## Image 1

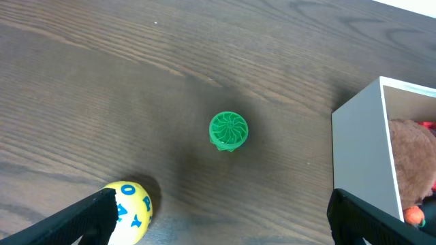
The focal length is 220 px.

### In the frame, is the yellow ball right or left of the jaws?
left

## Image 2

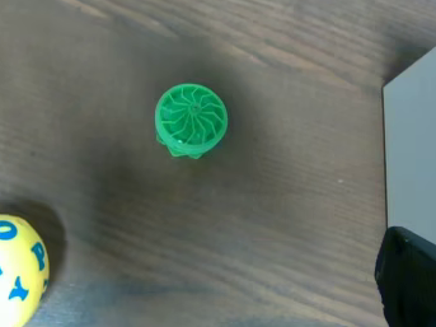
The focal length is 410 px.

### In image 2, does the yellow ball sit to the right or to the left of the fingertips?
left

